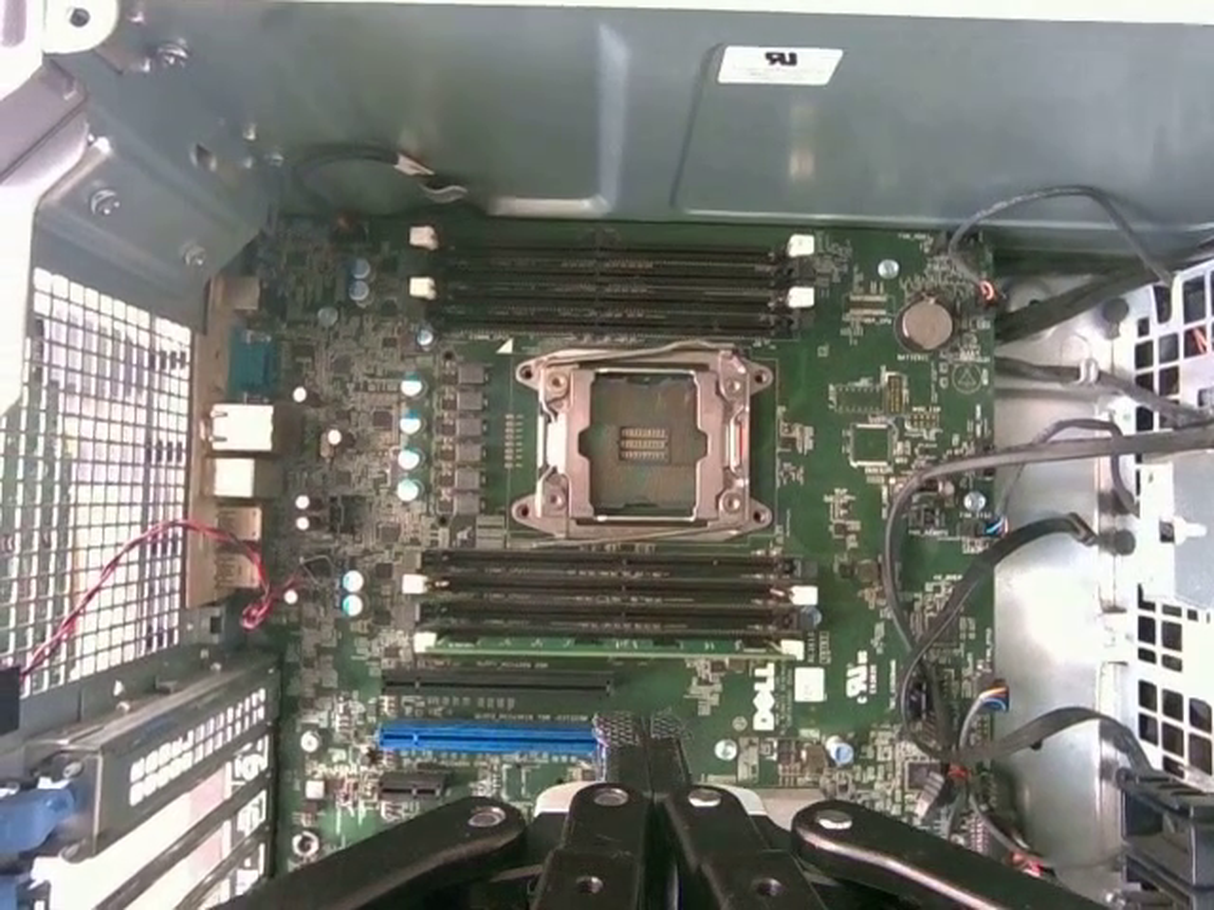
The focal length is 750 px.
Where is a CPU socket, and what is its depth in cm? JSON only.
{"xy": [642, 446], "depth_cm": 29.8}
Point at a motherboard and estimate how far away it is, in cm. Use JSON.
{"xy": [592, 474], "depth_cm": 29.7}
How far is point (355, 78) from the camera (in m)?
0.209
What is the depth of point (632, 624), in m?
0.294
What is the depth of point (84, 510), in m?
0.210
